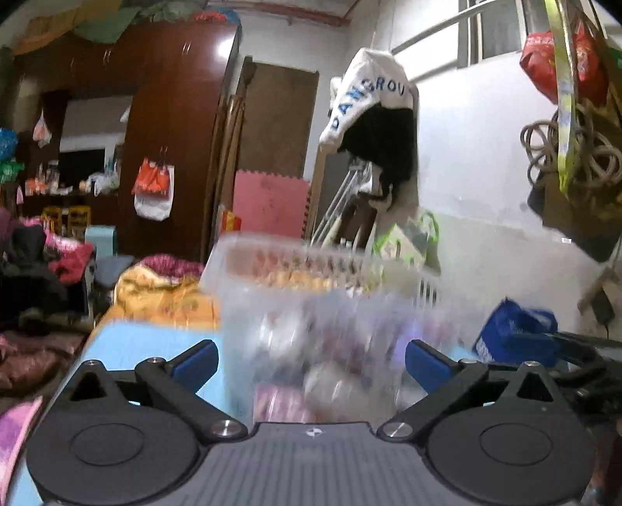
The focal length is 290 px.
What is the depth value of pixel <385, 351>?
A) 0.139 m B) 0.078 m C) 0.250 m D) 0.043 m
C
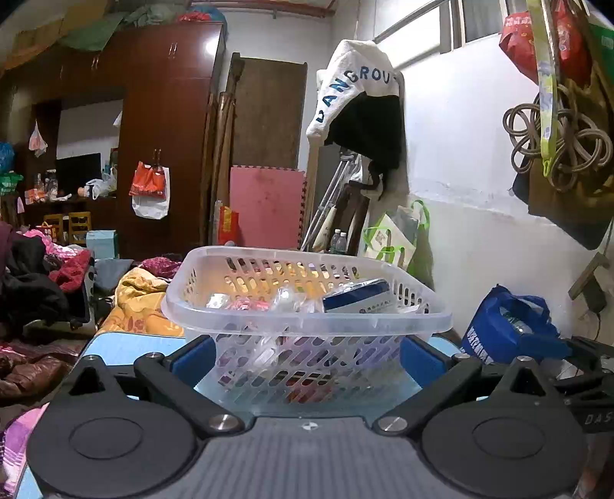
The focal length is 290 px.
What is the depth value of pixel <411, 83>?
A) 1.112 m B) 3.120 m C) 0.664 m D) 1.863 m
A
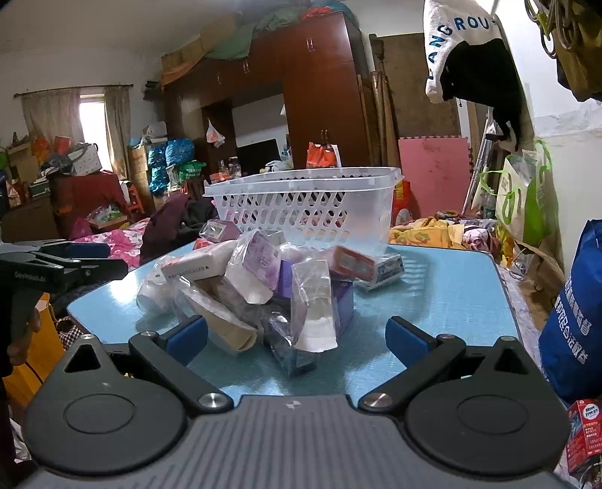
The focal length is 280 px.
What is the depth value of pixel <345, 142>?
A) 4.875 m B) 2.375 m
B
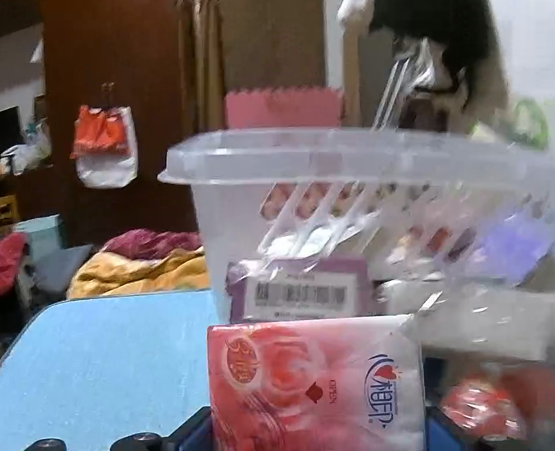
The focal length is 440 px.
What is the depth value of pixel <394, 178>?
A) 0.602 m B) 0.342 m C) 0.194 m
C
